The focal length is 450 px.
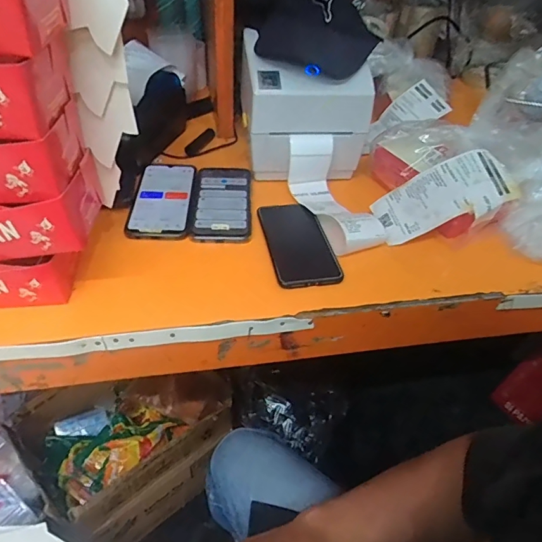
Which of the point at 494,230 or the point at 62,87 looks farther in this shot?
the point at 494,230

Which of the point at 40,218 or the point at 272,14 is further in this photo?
the point at 272,14

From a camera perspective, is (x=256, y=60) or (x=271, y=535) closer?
(x=271, y=535)

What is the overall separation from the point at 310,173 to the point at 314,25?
0.676ft

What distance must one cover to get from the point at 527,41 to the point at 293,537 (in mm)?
1138

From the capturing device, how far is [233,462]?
2.206 feet

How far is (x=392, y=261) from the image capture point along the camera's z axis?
560 millimetres

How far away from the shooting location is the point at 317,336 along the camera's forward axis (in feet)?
1.69

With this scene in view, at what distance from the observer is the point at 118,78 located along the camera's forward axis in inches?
17.50

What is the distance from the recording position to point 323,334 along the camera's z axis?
1.684ft

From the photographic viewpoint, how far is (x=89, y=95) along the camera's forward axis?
450 mm

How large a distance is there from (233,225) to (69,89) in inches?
9.57

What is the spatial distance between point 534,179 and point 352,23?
32.6 centimetres

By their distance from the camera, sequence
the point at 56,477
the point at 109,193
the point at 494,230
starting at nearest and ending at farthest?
the point at 109,193 < the point at 494,230 < the point at 56,477

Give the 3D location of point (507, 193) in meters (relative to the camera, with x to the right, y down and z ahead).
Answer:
(0.299, -0.098, 0.562)

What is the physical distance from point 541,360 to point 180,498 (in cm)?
89.6

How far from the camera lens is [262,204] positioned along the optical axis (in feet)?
2.13

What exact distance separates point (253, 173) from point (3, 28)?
410 mm

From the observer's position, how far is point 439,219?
569 mm

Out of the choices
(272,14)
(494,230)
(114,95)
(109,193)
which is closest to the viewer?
(114,95)

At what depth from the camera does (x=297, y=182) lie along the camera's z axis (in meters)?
0.67

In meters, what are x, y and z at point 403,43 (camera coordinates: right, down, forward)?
(0.253, -0.434, 0.849)

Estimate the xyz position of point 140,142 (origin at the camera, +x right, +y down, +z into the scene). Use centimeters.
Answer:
(-19.9, -19.6, 67.9)
